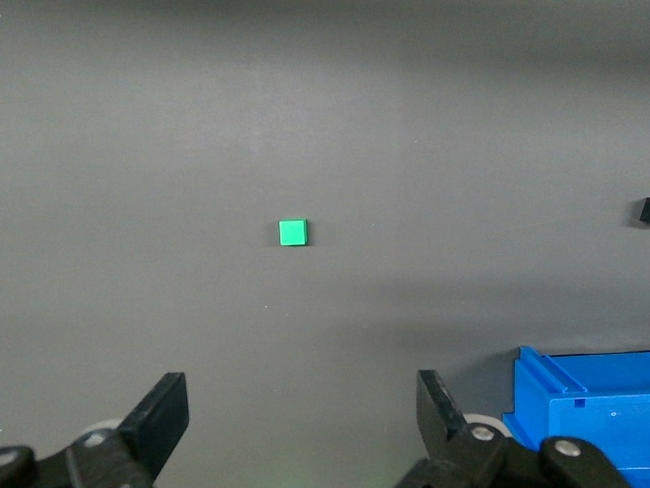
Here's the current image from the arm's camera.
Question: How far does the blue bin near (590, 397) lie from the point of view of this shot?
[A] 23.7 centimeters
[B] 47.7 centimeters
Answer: B

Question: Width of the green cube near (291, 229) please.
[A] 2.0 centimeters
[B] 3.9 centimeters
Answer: B

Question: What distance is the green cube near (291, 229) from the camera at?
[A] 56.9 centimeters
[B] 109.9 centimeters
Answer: A

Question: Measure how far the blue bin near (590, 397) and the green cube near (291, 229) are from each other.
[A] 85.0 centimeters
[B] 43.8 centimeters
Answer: B

